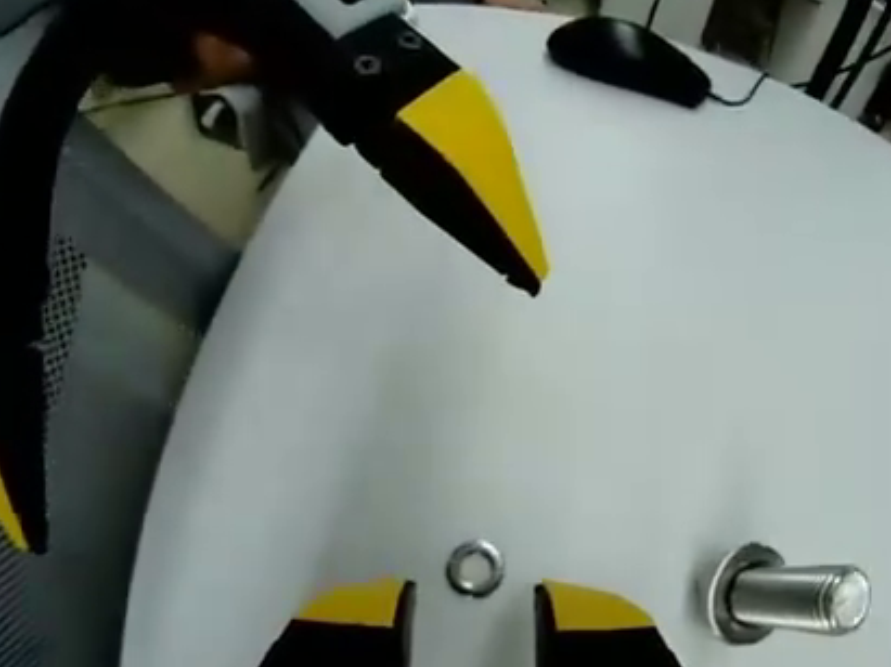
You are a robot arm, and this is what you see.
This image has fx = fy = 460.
- the large bolt located at (785, 594) vs the table located at (785, 356) farther: the table
- the washer located at (478, 566) est. width: 2 centimeters
- the washer located at (478, 566) depth: 14 centimeters
